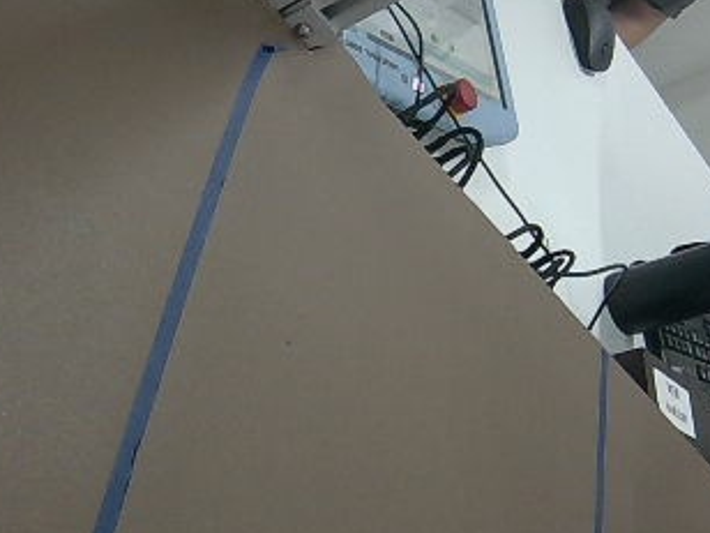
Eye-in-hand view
Camera distance of point (x=446, y=33)? Give it in centimeters. Just the number.
96.5
How far off is point (x=210, y=425) from whoever took this picture? Give it in centimeters. Just the number.
48.1
Tell me how much more distant point (x=628, y=79) is than point (x=280, y=398). Give it in centimeters. Just the number.
92.0
